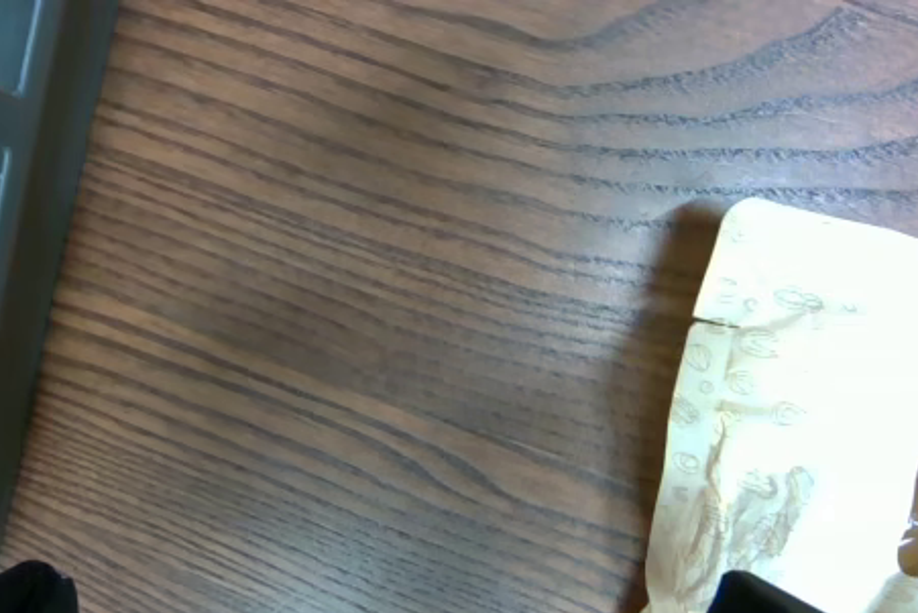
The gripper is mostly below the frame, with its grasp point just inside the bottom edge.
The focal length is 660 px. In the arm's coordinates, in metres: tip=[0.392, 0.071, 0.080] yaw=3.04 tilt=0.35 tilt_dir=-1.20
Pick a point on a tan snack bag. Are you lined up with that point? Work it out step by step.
Tan snack bag: at (847, 481)
Going straight down, the gripper lands at: (430, 449)
Gap right in the picture ≈ 0.082 m
Gap up in the picture ≈ 0.010 m (measured in the arm's xy plane; from this camera angle, the point appears below the landing spot)
Picture right, in the arm's axes = (cos(yaw), sin(yaw)) = (cos(3.04), sin(3.04)) = (-0.995, 0.101)
Picture up, in the arm's axes = (-sin(yaw), cos(yaw)) = (-0.101, -0.995)
Move = gap right · picture right + gap up · picture up = 0.082 · (-0.995, 0.101) + 0.010 · (-0.101, -0.995) = (-0.083, -0.002) m
Target = tip + move = (0.392, 0.071) + (-0.083, -0.002) = (0.309, 0.069) m
Length of the move = √((-0.083)² + (-0.002)²) = 0.083 m
Lined up (within 0.02 m)? 0.083 ≥ 0.02, so no
